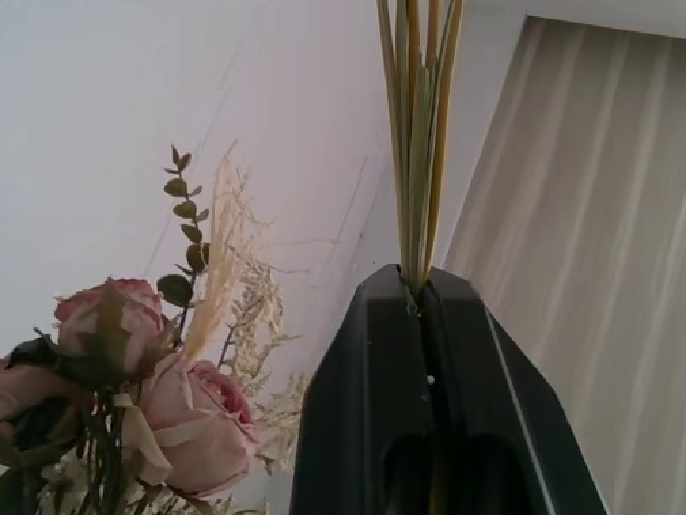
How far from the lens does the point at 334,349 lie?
7.3 centimetres

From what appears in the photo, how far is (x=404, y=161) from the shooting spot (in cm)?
9.0

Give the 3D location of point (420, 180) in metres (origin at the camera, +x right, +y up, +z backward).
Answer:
(0.013, 0.013, -0.089)

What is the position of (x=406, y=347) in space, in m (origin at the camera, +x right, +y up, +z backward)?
(0.009, -0.012, -0.071)

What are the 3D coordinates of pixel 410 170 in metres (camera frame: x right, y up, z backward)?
(0.012, 0.015, -0.089)

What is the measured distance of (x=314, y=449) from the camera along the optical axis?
6.2 centimetres

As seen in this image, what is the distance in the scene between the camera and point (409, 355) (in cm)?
7.0

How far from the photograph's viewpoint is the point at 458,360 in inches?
2.66

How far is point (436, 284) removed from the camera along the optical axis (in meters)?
0.082

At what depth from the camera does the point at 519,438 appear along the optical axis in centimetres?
6.1

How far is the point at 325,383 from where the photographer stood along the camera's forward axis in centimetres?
6.8

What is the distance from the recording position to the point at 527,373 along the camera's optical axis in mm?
69
